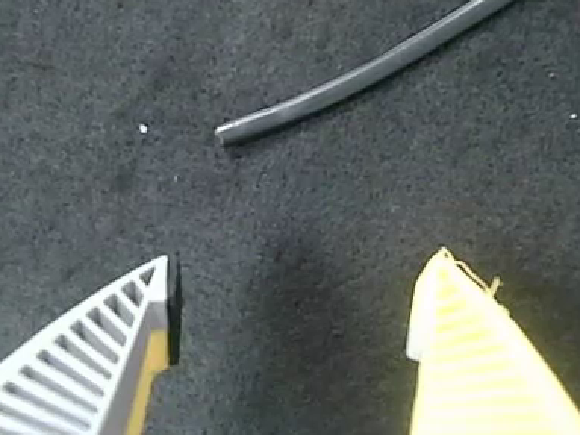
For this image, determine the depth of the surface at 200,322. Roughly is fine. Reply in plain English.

The surface at 200,322 appears at a camera distance of 15 centimetres.

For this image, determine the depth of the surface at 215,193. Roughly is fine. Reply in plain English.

The surface at 215,193 appears at a camera distance of 16 centimetres.

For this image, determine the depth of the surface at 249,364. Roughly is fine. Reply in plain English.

The surface at 249,364 appears at a camera distance of 15 centimetres.

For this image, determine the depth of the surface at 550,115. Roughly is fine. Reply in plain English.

The surface at 550,115 appears at a camera distance of 15 centimetres.

